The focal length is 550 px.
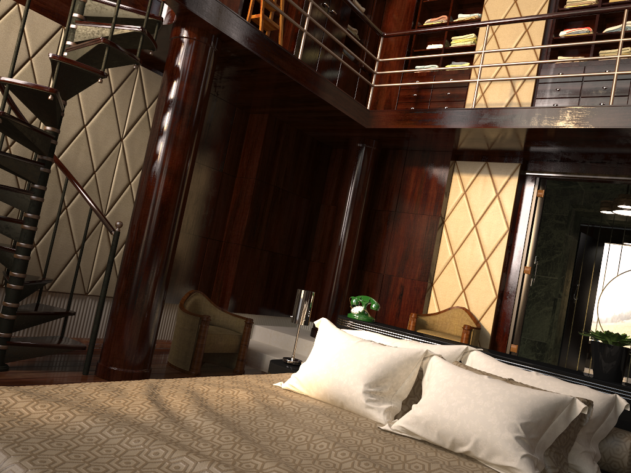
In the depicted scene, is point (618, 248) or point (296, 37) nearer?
point (296, 37)

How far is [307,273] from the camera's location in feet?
18.7

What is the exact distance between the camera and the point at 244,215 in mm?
4913

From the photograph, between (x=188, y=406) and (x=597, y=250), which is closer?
(x=188, y=406)

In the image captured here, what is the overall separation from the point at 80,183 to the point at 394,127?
8.26 ft

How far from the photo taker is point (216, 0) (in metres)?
3.31

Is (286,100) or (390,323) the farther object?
(390,323)

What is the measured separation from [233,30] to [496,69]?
106 inches

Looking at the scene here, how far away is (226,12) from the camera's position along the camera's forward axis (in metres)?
3.38

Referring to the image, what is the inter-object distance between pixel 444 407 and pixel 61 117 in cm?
260

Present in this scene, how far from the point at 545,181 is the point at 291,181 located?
2307 mm

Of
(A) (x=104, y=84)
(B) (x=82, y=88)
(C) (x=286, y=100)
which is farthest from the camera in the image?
(C) (x=286, y=100)

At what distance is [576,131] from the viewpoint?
387 centimetres

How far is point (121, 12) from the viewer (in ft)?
10.4

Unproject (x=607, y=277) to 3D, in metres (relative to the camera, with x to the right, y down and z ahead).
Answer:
(3.16, 0.44, 5.91)

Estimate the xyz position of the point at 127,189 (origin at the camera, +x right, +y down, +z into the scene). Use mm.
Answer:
(-1434, -359, 4163)

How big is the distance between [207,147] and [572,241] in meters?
4.11

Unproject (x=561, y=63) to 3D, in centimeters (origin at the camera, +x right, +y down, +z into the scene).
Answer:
(214, -150, 475)

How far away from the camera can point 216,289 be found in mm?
4958

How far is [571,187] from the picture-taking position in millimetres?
5846

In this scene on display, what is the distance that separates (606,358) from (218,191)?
138 inches

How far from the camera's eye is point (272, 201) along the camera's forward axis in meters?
5.14

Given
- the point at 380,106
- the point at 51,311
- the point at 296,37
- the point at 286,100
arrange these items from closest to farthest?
the point at 51,311 → the point at 286,100 → the point at 296,37 → the point at 380,106
